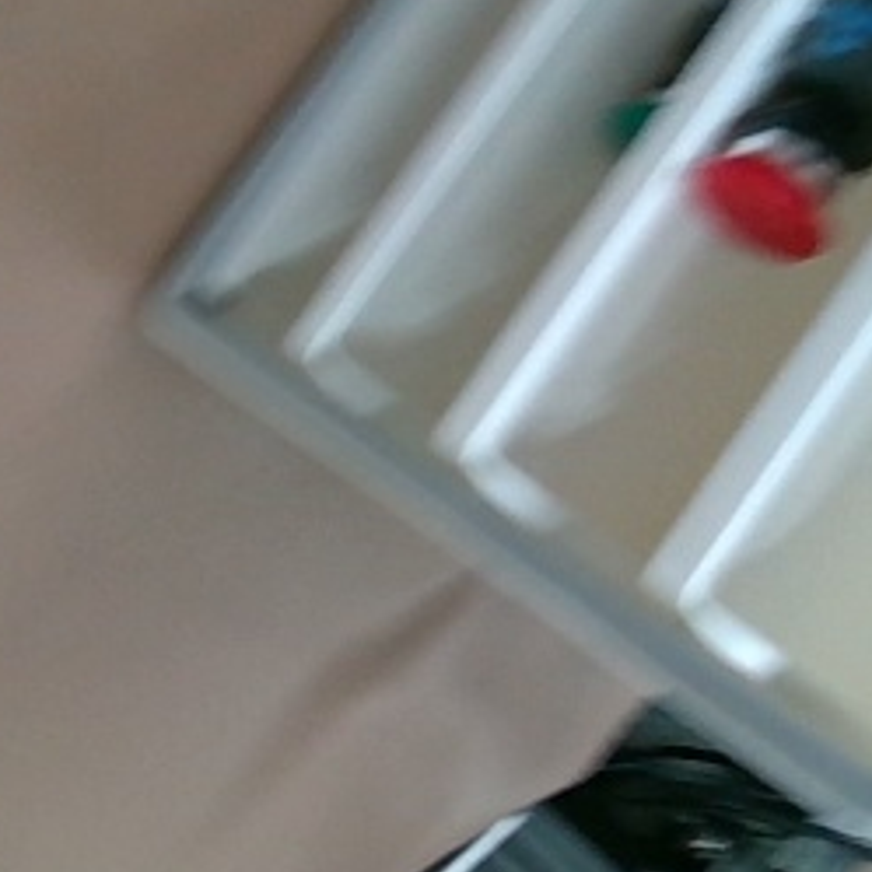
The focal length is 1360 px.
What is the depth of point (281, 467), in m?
0.544
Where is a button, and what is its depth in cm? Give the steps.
Location: (772, 194)
Endpoints: (695, 169), (827, 234)
Apparent span = sqrt((827 - 695)**2 + (234 - 169)**2) = 147 px
Actual span ~ 3.8 cm
Distance from the camera = focal length * actual span / apparent span = 1360 * 3.8 / 147 = 35.2 cm
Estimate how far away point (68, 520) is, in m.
0.489
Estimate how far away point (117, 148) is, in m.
0.428
